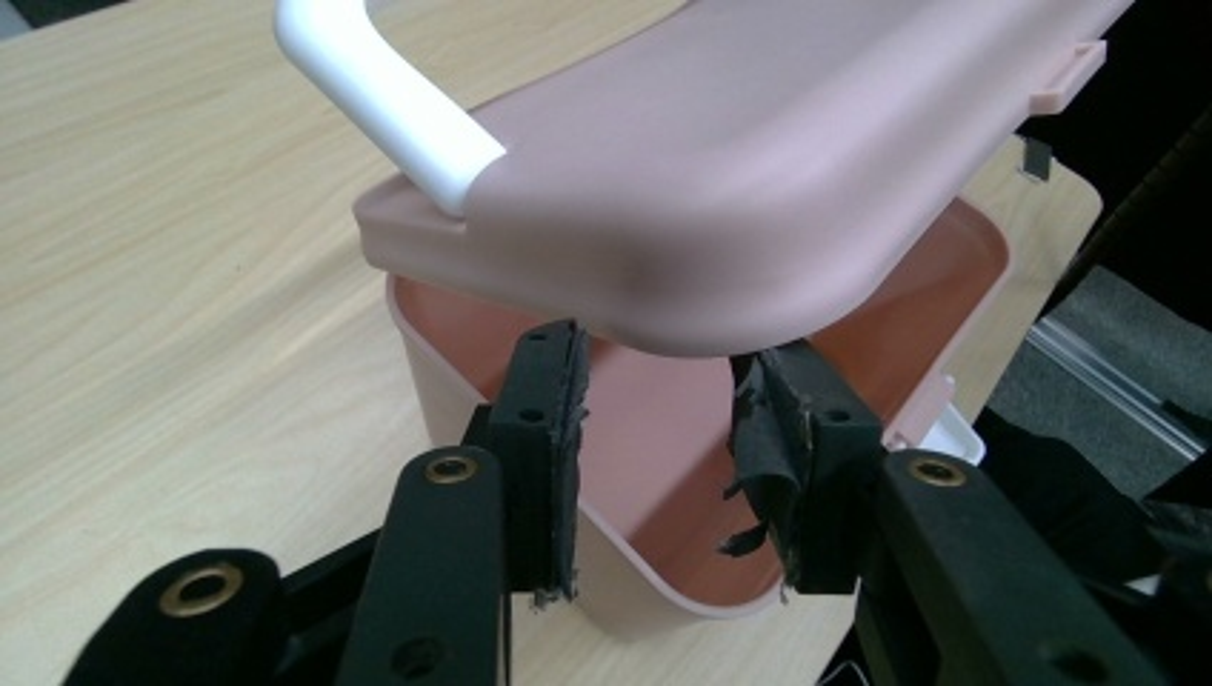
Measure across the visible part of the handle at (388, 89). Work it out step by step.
True span ≈ 1.9 cm
Edge pixels: (357, 121), (409, 69)
Apparent span = √((409 - 357)² + (121 - 69)²) = 74 px
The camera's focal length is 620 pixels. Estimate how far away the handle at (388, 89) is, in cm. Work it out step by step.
Distance from the camera = focal length · true span / apparent span = 620 · 1.9 / 74 = 15.9 cm
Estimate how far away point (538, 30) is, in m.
0.49
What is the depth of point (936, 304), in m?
0.29
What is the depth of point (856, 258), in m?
0.09
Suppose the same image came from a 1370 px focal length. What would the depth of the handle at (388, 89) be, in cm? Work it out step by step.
Distance from the camera = focal length · true span / apparent span = 1370 · 1.9 / 74 = 35.2 cm
